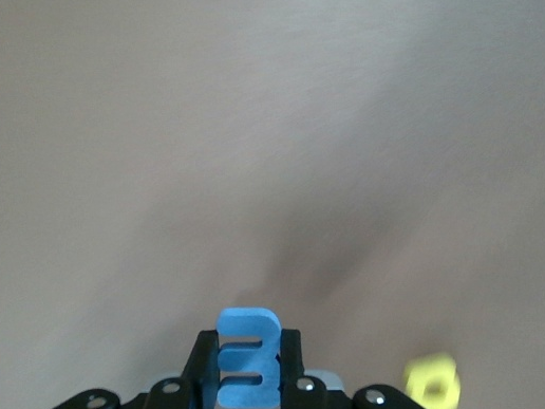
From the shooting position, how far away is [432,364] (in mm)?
205

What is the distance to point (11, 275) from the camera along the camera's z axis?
8.03 inches

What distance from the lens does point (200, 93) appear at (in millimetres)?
197

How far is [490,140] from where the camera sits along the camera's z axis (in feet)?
0.649

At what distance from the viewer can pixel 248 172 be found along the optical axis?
200mm

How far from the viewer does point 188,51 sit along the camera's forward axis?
195mm

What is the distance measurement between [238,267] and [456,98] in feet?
0.442

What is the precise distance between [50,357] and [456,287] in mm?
208

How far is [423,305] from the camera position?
0.671 ft

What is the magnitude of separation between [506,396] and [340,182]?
0.459 feet

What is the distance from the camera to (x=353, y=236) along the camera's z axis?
202 mm

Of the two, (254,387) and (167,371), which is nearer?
(254,387)

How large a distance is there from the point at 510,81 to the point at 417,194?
7.1 cm

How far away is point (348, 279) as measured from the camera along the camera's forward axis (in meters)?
0.203

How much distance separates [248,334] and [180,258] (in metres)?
0.070

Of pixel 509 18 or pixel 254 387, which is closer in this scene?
pixel 254 387

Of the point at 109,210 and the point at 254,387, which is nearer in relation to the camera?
the point at 254,387

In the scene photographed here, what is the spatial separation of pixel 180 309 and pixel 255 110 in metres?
0.105

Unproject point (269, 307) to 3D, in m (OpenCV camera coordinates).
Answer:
(-0.001, 0.051, 0.205)

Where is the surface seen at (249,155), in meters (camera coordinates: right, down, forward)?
(-0.011, -0.024, 0.199)

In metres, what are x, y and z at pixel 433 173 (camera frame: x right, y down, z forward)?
(0.079, -0.015, 0.199)
